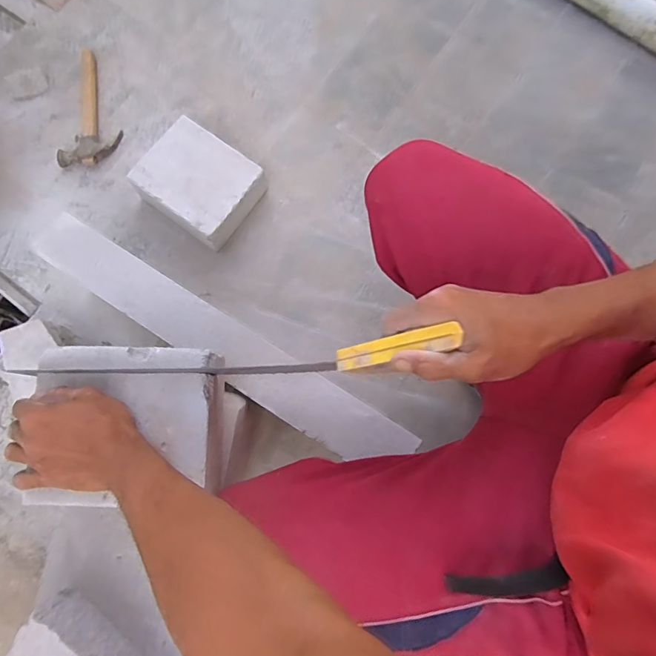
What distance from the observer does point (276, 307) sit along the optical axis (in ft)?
2.584

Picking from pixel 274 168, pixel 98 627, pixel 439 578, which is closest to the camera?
pixel 439 578

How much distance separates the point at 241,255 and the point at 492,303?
54.1 cm

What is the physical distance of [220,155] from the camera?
76.3 centimetres

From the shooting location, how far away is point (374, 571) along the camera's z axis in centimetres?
40.8

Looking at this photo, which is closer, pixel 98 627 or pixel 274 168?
pixel 98 627

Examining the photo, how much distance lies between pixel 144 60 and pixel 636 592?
106.6 centimetres

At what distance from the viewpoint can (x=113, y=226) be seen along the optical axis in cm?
81.3

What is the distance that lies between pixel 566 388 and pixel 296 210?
53.8cm

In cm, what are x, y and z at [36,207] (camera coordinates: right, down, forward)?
(-55.3, -22.9, 80.2)

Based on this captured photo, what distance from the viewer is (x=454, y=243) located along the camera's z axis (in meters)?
0.491

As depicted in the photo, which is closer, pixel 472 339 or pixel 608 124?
pixel 472 339

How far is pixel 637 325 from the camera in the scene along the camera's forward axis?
0.349 metres

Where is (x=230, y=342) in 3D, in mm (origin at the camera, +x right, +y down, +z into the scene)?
(-133, 19, 586)

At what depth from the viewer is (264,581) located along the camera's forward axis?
0.907ft

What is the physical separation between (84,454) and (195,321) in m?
0.229

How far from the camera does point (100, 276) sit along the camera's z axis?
0.589m

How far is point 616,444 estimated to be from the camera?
0.315 meters

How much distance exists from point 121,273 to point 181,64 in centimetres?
53.6

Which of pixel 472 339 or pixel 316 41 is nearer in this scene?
pixel 472 339

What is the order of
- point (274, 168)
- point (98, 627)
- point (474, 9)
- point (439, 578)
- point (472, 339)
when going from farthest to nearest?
point (474, 9)
point (274, 168)
point (98, 627)
point (439, 578)
point (472, 339)

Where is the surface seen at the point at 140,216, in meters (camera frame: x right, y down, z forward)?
(-0.357, -0.212, 0.817)

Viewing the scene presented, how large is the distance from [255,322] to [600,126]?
73.5 cm
